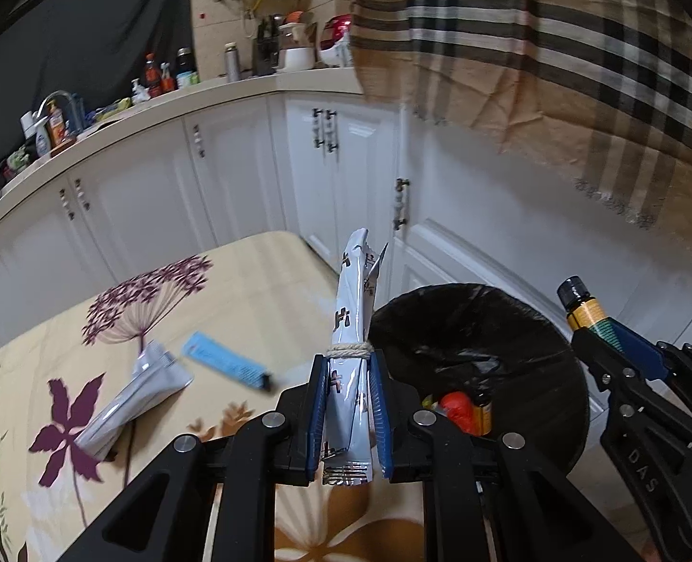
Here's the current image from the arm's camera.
Q1. Give me the range from the camera to the table near (257, 276).
1. 26.2 cm
2. 13.7 cm
3. 7.1 cm
4. 50.3 cm
A1. 1. 26.2 cm

Q2. Tell me how far into the scene point (474, 232) sits, measured from the camera.
1. 46.5 cm
2. 155.4 cm
3. 103.9 cm
4. 69.5 cm
A2. 1. 46.5 cm

Q3. What's nearer the camera in this picture, point (280, 480) or point (277, 211)?
1. point (277, 211)
2. point (280, 480)
A3. 2. point (280, 480)

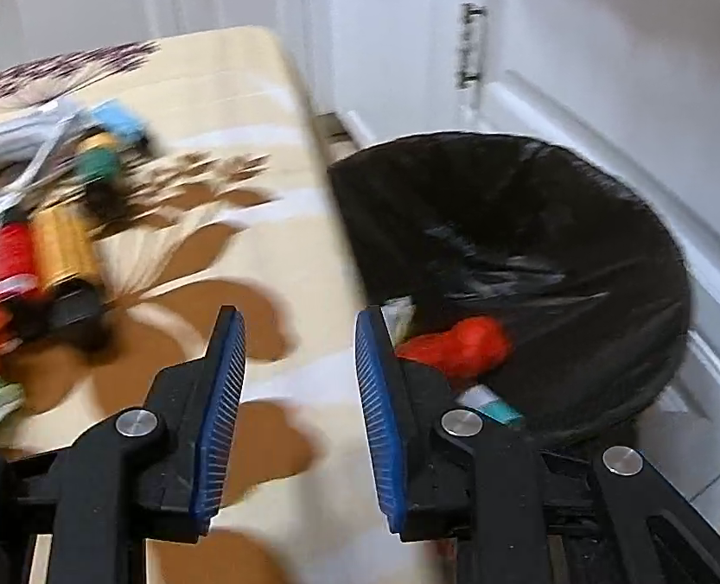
Q4. Give me the range from the camera to point (634, 70).
1. 87.2 cm
2. 40.9 cm
A4. 2. 40.9 cm

Q5. Tell me how far into the scene point (330, 521) sits, measured from the camera.
1. 5.7 cm
2. 14.1 cm
3. 9.0 cm
A5. 2. 14.1 cm

Q6. What's nearer the camera in this picture, the red wrapper near (460, 343) or point (165, 510)?
1. the red wrapper near (460, 343)
2. point (165, 510)
A6. 2. point (165, 510)

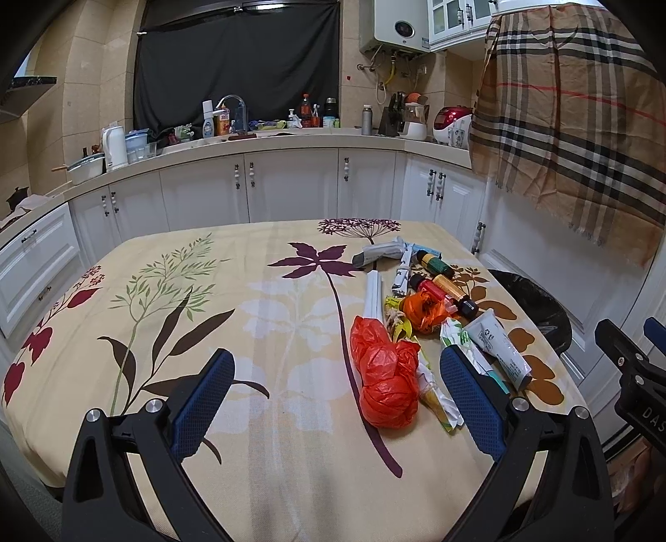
Q7. Give me the range from the camera to point (343, 241).
1. 434.8 cm
2. 94.6 cm
3. 202.8 cm
4. 44.1 cm
A7. 4. 44.1 cm

Q8. Tell me how far into the scene the white tube near (497, 348) sits, measured from the camera.
1. 43.4 cm
2. 20.1 cm
A8. 2. 20.1 cm

Q9. What's nearer the camera in this picture, the crumpled orange bag near (384, 382) or the smaller orange bag near (426, 311)?
1. the crumpled orange bag
2. the smaller orange bag
A9. 1. the crumpled orange bag

